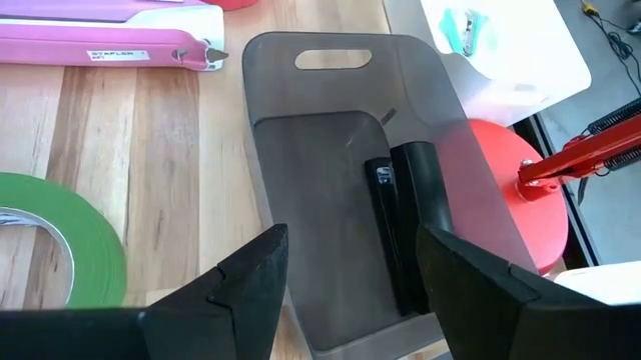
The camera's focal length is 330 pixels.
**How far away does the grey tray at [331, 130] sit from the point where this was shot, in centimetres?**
27.4

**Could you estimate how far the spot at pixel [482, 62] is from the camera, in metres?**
0.371

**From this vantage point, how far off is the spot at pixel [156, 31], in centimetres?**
21.9

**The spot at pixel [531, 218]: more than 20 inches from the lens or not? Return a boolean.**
False

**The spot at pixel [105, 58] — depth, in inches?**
8.8

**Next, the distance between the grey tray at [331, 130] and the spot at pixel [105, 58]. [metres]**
0.171

